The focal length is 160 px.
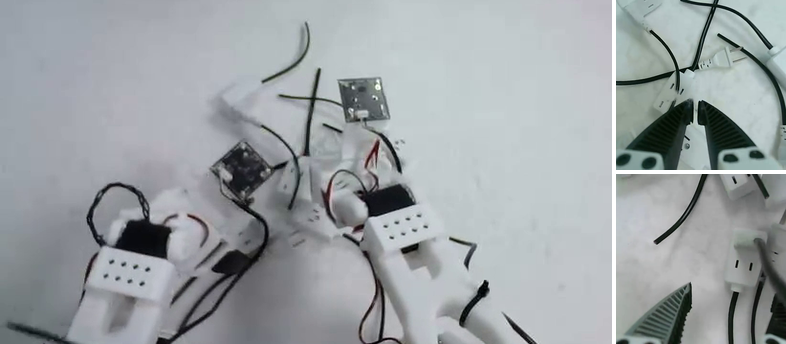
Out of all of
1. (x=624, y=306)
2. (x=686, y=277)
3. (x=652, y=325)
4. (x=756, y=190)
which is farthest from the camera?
(x=624, y=306)

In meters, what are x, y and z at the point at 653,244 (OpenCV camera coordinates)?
(-0.053, -0.016, 0.179)

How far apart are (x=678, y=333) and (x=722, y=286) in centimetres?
8.2

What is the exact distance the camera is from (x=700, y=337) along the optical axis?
0.169 m

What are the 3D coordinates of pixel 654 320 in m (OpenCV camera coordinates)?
(-0.025, 0.033, 0.087)

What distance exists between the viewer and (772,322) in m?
0.087

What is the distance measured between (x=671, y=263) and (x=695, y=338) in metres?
0.084

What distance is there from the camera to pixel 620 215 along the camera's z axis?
18.8 centimetres

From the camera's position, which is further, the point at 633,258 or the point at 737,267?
the point at 633,258

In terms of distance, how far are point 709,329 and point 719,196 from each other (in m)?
0.136

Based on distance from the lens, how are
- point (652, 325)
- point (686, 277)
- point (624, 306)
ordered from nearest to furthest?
point (652, 325)
point (686, 277)
point (624, 306)

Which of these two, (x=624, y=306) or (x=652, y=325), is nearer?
(x=652, y=325)

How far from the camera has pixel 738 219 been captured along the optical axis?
15.5 cm

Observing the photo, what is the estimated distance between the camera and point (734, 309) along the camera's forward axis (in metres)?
0.159

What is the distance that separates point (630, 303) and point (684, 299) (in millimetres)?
114

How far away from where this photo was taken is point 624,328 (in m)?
0.193

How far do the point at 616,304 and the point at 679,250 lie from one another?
10.3cm

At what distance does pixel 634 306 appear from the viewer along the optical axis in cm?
18.8

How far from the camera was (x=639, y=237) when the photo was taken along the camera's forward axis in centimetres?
18.3

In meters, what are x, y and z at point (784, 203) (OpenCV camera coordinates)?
(0.075, -0.050, 0.145)

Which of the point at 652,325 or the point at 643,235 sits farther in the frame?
the point at 643,235

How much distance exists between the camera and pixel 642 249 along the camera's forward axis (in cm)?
18.3

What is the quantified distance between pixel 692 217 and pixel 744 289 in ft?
0.294
